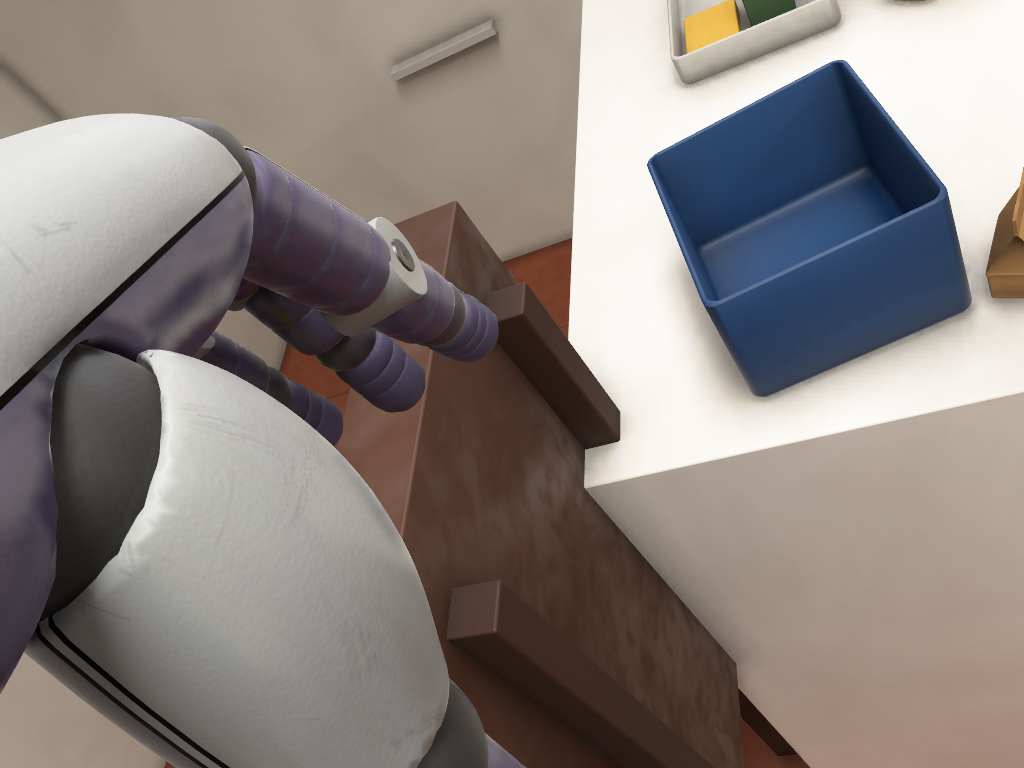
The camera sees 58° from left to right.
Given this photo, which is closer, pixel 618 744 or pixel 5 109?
pixel 618 744

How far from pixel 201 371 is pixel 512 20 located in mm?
1960

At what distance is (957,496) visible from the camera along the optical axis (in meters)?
0.68

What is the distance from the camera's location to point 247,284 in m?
0.18

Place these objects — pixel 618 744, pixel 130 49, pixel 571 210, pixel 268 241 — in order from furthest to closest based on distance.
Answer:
1. pixel 571 210
2. pixel 130 49
3. pixel 618 744
4. pixel 268 241

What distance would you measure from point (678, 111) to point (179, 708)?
2.993ft

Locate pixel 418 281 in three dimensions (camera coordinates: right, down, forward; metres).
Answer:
(-0.018, -0.020, 0.180)

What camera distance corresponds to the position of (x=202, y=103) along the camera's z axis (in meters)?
2.11

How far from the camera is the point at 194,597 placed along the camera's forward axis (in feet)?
0.26

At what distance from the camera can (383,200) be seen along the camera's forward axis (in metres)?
2.30

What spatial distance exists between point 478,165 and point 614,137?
4.234ft

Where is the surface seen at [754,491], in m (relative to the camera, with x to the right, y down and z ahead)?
(0.181, 0.080, 0.690)

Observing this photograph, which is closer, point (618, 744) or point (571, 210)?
point (618, 744)

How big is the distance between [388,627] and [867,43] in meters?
0.89

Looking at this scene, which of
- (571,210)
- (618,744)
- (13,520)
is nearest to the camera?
(13,520)

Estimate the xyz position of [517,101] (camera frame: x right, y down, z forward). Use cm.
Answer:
(1.2, -62.7, 205.0)

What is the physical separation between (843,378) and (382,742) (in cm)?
60.7

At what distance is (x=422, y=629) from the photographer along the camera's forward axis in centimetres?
9.7

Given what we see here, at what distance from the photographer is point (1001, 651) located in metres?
0.88

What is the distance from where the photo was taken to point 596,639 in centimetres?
65.3

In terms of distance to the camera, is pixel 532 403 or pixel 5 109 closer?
pixel 532 403

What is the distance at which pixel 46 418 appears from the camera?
72 mm

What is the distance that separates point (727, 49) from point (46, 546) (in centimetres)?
92.9
